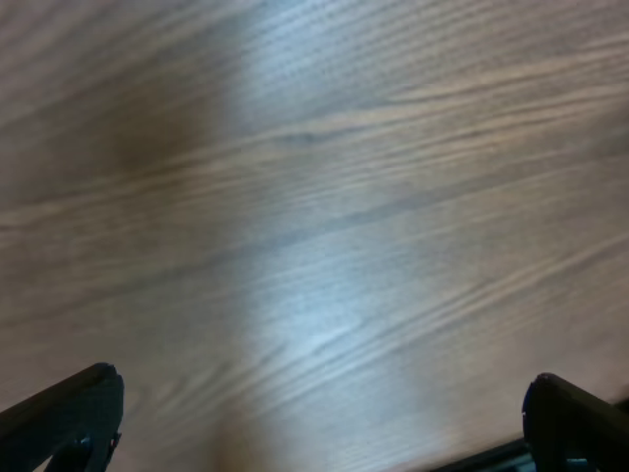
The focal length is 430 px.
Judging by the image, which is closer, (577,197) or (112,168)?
(112,168)

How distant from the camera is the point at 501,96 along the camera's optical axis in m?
0.292

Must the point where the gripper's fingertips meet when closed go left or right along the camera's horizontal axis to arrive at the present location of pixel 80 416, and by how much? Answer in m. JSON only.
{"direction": "left", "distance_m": 0.046}

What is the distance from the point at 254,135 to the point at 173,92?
5.4 cm

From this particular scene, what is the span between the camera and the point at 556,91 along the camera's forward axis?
297 mm

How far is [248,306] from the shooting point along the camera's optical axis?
12.64 inches

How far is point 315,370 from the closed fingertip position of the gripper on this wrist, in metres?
0.272

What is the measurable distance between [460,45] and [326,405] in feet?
0.993

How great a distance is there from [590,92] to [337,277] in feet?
0.753

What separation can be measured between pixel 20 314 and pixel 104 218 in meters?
0.093

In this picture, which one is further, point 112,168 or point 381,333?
point 381,333

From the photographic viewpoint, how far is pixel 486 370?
390 millimetres

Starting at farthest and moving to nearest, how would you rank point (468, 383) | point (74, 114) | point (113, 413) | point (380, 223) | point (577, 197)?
point (468, 383) → point (577, 197) → point (380, 223) → point (74, 114) → point (113, 413)

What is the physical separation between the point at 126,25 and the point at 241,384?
0.874ft

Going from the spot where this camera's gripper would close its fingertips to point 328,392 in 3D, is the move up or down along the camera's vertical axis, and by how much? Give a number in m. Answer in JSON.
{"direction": "down", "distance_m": 0.101}

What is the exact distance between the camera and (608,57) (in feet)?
0.965

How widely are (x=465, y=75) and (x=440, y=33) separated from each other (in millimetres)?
33

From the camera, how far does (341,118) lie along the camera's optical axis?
28.0 cm

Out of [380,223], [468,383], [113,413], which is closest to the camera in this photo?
[113,413]

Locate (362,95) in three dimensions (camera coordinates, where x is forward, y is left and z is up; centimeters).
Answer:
(27.6, -3.1, 9.2)

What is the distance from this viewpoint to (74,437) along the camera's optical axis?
80 millimetres

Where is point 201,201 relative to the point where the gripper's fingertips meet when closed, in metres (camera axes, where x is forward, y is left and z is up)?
(0.190, 0.077, 0.057)

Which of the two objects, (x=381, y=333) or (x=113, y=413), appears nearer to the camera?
(x=113, y=413)

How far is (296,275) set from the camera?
0.318 metres

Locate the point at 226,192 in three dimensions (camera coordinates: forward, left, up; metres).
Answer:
(0.286, 0.059, 0.029)

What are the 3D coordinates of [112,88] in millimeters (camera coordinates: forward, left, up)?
(251, 118, 86)

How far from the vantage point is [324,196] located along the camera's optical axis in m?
0.298
